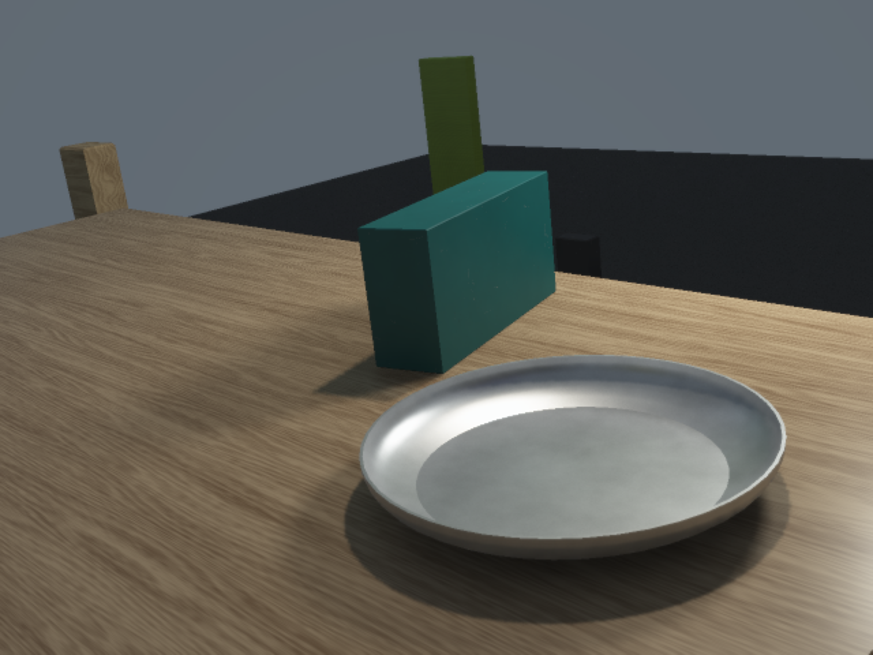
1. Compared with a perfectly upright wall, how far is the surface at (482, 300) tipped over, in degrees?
0
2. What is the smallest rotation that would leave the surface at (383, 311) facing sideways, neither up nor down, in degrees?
0
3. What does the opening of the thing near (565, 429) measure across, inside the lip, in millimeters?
221
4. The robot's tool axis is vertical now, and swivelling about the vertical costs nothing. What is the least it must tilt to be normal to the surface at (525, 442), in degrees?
0
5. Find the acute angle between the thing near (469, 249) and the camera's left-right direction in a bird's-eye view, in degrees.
60
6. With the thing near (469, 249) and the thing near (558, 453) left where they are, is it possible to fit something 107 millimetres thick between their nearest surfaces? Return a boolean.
false
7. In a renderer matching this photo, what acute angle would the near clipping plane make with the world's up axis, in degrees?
18
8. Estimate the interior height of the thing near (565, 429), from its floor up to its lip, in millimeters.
24
